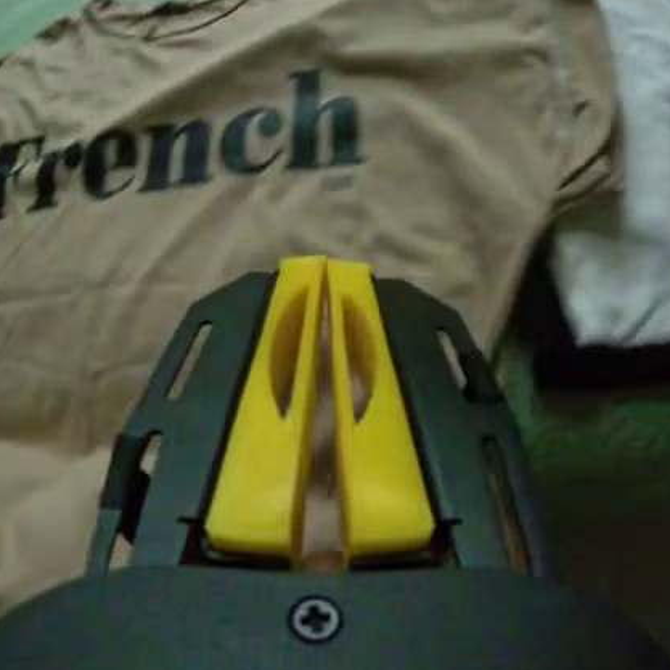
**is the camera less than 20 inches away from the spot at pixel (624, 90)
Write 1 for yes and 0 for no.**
1

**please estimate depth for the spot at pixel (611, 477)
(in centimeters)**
24.5 centimeters

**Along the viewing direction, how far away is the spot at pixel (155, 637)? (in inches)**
1.8 inches

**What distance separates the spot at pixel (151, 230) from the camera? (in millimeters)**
314 millimeters

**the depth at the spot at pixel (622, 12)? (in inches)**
10.4 inches

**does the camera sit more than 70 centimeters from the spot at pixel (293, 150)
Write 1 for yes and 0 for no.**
0

